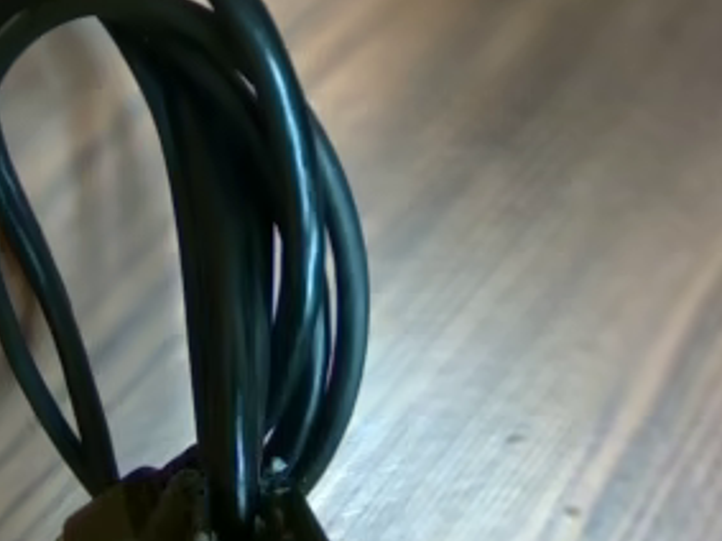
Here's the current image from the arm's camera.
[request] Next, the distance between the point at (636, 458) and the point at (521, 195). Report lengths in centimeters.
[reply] 8.8
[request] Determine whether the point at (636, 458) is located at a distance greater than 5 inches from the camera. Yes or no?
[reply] yes
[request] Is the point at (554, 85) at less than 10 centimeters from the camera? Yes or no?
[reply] no
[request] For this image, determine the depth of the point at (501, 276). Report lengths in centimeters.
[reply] 21.8
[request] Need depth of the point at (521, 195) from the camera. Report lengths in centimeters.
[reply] 21.6
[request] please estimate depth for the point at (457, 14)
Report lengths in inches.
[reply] 7.9
